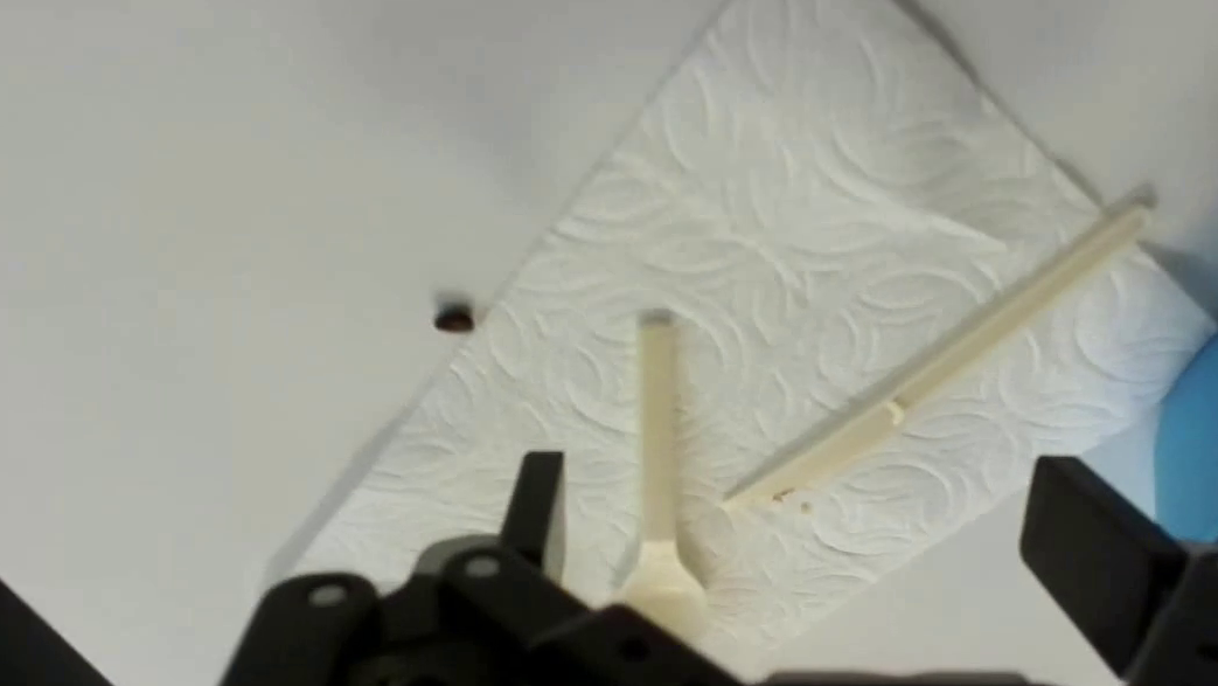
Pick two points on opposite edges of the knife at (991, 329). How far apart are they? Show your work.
Actual span ≈ 13.9 cm
Endpoints: (755, 501), (1149, 215)
Span in the image = sqrt((1149 - 755)^2 + (501 - 215)^2) = 487 px
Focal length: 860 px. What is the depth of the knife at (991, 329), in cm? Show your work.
Distance = focal length * actual span / span in the image = 860 * 13.9 / 487 = 24.5 cm
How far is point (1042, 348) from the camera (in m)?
0.25
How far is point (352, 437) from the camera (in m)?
0.26
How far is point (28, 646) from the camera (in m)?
0.73
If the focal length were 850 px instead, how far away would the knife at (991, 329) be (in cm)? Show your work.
Distance = focal length * actual span / span in the image = 850 * 13.9 / 487 = 24.3 cm
